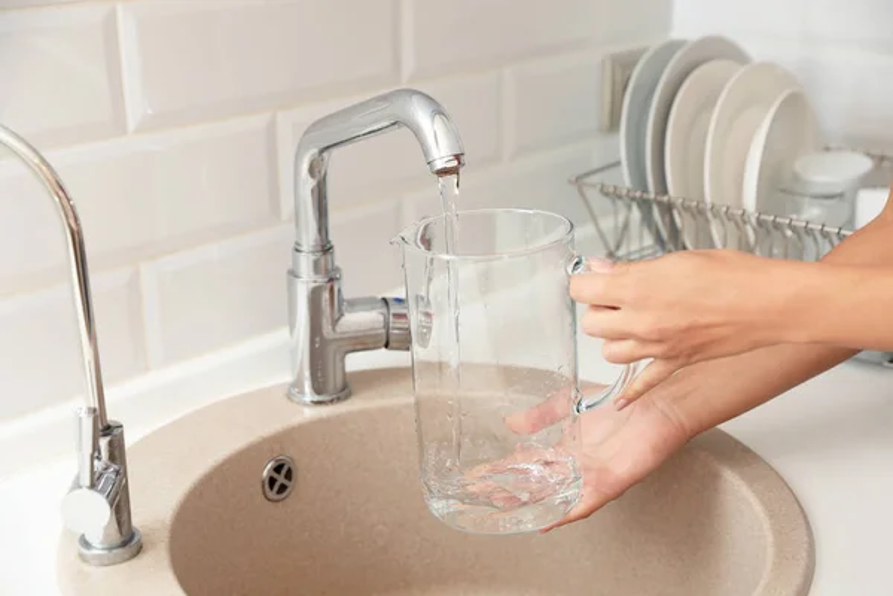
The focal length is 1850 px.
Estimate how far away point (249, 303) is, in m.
1.321
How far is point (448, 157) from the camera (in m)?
1.082
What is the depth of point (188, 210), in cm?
126.0
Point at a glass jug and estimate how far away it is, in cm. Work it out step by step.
Pixel: (496, 367)
Endpoints: (487, 212), (508, 531)
Apparent span = sqrt((508 - 487)**2 + (531 - 212)**2) = 320 px
Real span ~ 19.5 cm
Depth = focal length * real span / apparent span = 1850 * 19.5 / 320 = 112.7 cm
